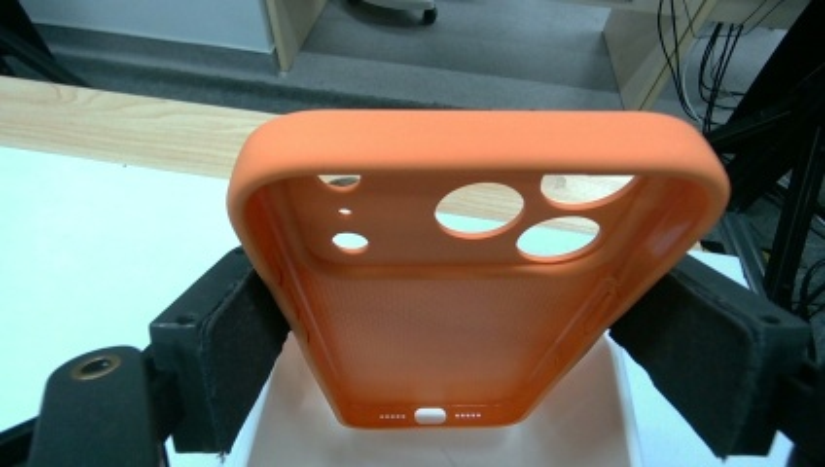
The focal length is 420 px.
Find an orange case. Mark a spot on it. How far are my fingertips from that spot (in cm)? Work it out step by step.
Where the fingertips would meet: at (445, 257), depth ≈ 11.2 cm
Orange case: at (444, 323), depth ≈ 9.9 cm
Forward = object depth - fingertip depth = 9.9 - 11.2 = -1.3 cm
Right of the fingertips ≈ -0.1 cm
Down from the fingertips ≈ 1.5 cm
Distance = √(forward² + right² + down²) = √((-1.3)² + (-0.1)² + 1.5²) = 2.0 cm
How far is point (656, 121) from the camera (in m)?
0.058
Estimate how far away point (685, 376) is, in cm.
7.5
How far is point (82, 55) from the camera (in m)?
1.437
